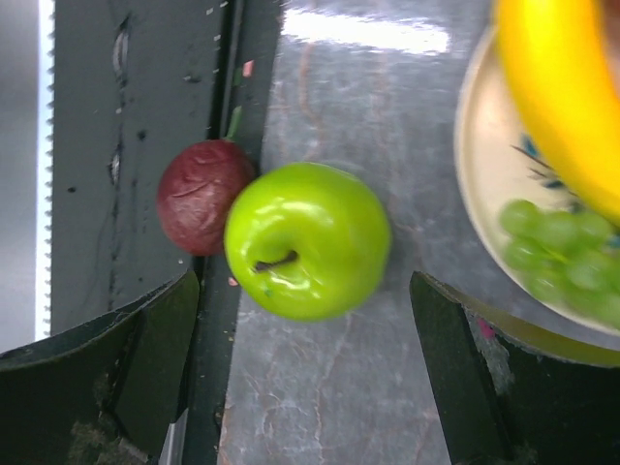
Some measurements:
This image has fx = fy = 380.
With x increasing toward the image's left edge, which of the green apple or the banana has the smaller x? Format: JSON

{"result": "the banana"}

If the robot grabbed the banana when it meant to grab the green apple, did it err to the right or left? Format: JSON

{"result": "right"}

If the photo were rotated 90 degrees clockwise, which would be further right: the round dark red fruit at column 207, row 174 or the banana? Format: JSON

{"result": "the banana"}

